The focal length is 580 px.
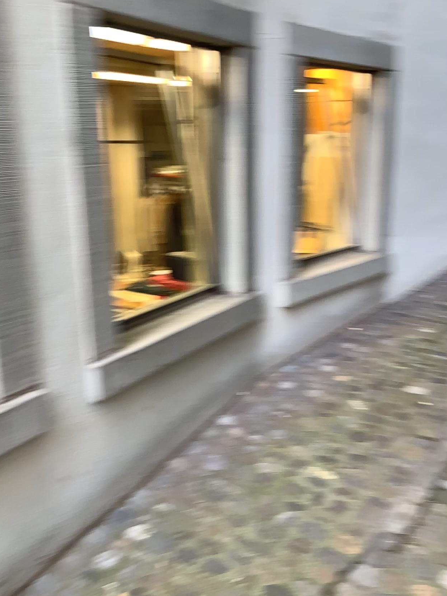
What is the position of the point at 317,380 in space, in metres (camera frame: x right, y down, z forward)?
(0.50, 0.43, 3.06)

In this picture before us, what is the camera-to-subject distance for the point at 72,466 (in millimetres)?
2061

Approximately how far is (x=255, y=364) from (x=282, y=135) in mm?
1271

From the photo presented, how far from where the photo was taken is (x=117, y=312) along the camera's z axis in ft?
8.16

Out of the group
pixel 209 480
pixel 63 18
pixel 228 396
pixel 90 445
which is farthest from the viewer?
pixel 228 396

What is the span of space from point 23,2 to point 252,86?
55.8 inches

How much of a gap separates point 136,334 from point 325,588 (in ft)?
3.73

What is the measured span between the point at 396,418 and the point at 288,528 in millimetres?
877

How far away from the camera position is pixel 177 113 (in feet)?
9.07

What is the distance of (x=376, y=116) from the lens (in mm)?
3886

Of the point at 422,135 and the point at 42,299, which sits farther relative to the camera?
the point at 422,135

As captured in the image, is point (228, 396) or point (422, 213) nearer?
point (228, 396)

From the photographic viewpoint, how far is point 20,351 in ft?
5.90

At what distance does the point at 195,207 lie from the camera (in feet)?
9.15

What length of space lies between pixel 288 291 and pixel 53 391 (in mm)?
1765

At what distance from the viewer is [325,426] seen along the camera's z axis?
104 inches

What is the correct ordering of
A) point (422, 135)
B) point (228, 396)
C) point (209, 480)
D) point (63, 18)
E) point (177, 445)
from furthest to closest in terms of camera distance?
point (422, 135) → point (228, 396) → point (177, 445) → point (209, 480) → point (63, 18)

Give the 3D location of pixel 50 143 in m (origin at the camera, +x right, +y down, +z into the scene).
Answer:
(-0.55, -0.49, 1.80)

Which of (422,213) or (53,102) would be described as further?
(422,213)

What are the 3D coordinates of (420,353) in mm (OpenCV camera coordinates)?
(1104, 312, 3275)

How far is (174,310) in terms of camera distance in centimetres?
266

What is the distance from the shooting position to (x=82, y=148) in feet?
6.29

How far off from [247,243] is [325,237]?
1158 millimetres
